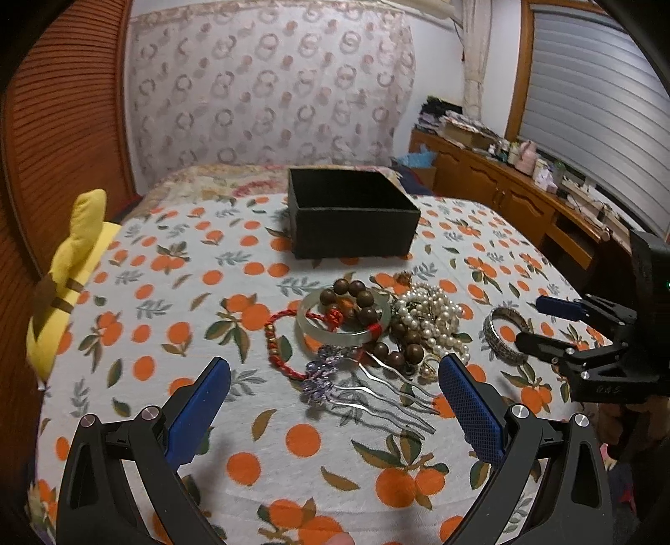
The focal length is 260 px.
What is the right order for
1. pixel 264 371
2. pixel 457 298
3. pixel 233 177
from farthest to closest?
pixel 233 177 > pixel 457 298 > pixel 264 371

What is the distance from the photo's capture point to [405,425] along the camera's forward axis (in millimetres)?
145

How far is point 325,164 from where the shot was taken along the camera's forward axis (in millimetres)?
2038

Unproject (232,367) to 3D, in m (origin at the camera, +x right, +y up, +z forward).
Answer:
(-0.071, -0.057, 0.164)

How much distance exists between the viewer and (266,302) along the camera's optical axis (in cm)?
21.2

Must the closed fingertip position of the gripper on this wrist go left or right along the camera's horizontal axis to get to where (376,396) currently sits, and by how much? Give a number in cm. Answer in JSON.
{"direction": "right", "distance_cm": 2.8}

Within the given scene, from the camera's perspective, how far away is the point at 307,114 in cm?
170.2

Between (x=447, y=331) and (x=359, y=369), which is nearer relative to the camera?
(x=359, y=369)

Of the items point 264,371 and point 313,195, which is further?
point 313,195

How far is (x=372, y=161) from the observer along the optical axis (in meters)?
2.083

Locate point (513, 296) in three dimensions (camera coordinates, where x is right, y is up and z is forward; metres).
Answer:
(0.216, -0.013, 0.257)

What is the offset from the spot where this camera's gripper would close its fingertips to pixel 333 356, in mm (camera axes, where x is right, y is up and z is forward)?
(0, -12, 36)

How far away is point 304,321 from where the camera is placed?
18.6 cm

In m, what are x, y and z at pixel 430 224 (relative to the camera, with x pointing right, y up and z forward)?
(0.141, 0.089, 0.356)

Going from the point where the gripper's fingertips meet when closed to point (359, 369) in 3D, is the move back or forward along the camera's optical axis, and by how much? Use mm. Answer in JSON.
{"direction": "forward", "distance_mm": 45}

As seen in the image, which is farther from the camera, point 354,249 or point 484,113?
point 484,113

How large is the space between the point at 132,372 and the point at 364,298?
0.625 feet

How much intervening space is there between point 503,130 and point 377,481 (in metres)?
2.283

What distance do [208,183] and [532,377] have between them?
1310 millimetres

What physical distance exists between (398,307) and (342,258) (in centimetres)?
9.4

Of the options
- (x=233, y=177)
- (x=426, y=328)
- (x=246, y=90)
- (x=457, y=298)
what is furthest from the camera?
(x=246, y=90)

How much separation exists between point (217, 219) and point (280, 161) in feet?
6.204

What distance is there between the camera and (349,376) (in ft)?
0.559

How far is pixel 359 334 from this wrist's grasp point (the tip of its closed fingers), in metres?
0.041

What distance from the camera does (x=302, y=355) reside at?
17.9cm

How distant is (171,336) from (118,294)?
0.317ft

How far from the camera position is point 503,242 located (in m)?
0.359
